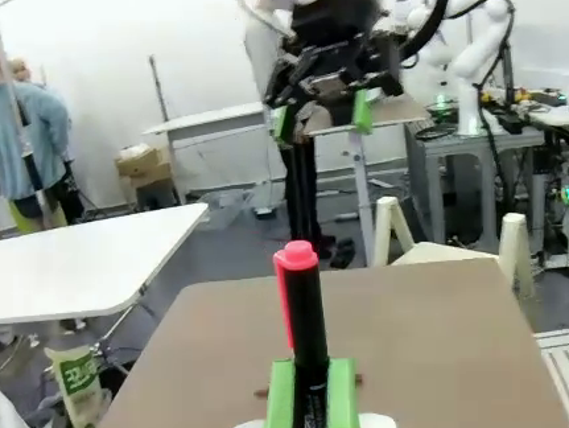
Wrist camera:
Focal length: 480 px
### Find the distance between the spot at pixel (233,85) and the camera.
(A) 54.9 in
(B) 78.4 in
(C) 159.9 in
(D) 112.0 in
C

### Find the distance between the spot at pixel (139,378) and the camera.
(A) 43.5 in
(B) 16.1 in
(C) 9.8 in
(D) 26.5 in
D

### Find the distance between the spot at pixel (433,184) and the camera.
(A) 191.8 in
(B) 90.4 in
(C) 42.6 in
B

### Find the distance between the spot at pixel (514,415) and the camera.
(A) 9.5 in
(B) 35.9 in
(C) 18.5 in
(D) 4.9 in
C

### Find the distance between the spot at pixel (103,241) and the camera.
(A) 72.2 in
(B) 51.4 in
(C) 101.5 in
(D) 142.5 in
B

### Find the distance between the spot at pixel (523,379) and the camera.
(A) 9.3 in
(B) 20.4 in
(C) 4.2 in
B

